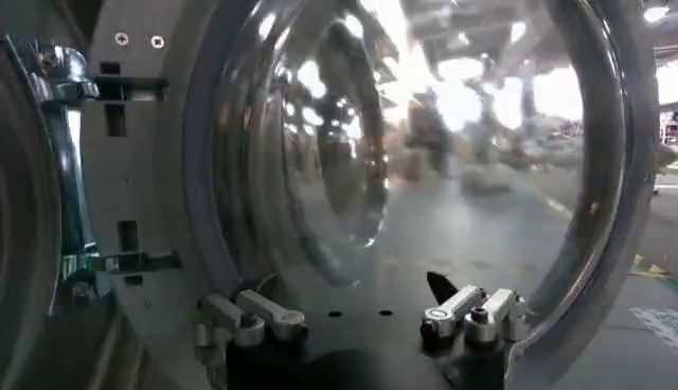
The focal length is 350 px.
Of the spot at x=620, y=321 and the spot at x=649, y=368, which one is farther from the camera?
The spot at x=620, y=321 is the farther one.
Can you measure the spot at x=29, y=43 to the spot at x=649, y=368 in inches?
approx 48.1 inches
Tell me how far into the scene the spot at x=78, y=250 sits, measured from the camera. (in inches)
Somewhere near 9.0 inches.
